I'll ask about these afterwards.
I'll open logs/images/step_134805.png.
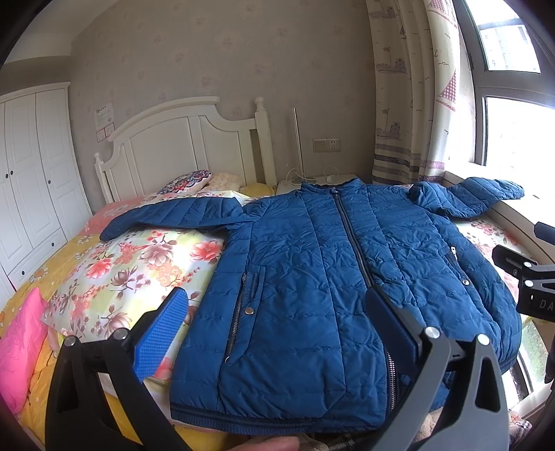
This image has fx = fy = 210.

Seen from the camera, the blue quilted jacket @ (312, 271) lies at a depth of 35.5 centimeters.
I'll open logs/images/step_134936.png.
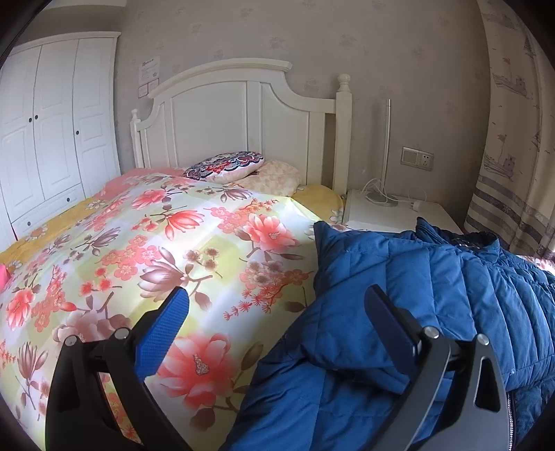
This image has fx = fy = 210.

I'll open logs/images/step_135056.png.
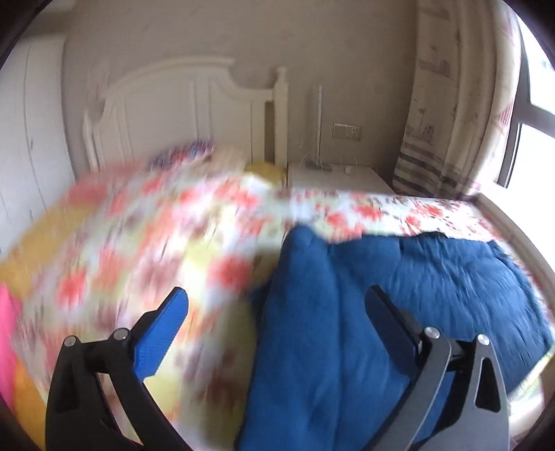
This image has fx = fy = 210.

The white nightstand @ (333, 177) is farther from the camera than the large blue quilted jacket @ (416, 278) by 73.9 centimeters.
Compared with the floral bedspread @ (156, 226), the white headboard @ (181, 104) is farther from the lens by 63.7 centimeters.
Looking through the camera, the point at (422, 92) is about 67.6 centimeters away.
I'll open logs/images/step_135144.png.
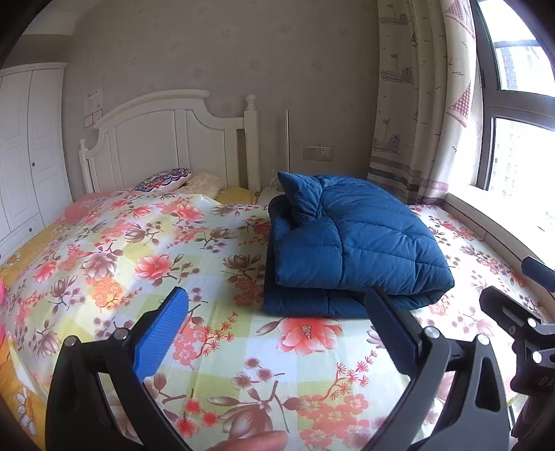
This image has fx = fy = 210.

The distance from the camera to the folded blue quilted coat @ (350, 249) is 19.7 centimeters.
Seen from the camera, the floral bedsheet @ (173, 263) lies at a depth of 34.9 centimeters.
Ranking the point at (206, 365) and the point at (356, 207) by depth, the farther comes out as the point at (356, 207).
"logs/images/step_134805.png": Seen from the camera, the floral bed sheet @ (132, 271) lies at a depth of 34.5 centimeters.
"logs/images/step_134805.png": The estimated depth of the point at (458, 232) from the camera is 37.6 centimeters.
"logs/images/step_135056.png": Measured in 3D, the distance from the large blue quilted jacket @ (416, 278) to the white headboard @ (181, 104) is 129.2 centimeters.
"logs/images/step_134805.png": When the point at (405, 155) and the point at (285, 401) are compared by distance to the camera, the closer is the point at (285, 401).
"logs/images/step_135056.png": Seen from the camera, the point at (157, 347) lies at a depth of 7.1 centimeters.
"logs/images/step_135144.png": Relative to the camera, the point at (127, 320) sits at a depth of 23.1 centimeters.
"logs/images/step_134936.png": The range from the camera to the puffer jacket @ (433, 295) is 14.2 centimeters.
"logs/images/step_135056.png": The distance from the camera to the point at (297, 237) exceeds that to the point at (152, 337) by 23.6 centimeters.
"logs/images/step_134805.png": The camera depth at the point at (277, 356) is 21.8 centimeters.
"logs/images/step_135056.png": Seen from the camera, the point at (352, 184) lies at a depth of 95.8 centimeters.
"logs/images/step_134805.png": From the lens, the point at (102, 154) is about 130.6 centimeters away.
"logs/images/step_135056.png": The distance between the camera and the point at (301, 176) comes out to 101.3 centimeters.
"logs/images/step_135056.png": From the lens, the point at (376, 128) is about 104.7 centimeters away.
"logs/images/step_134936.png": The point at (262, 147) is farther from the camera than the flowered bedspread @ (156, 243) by 78.8 centimeters.
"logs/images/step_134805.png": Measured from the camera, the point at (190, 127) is 119.6 centimeters away.
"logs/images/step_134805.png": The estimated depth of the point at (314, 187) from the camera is 65.2 centimeters.
